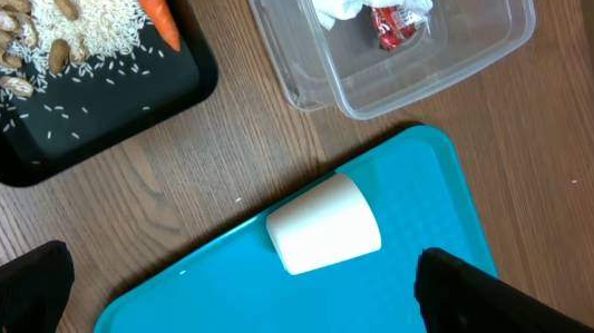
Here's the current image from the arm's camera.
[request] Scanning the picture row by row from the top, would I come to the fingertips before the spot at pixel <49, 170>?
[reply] no
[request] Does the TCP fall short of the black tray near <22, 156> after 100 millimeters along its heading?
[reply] yes
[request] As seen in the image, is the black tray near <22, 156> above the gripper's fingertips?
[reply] yes
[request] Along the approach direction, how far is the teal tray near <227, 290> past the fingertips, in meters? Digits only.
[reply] 0.184
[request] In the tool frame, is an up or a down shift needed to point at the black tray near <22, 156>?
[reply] down
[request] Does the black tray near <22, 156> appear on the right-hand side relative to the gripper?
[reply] no
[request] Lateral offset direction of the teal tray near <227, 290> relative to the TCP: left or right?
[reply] left
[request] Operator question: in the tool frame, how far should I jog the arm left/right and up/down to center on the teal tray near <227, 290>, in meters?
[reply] 0.017 to the left; 0.227 down
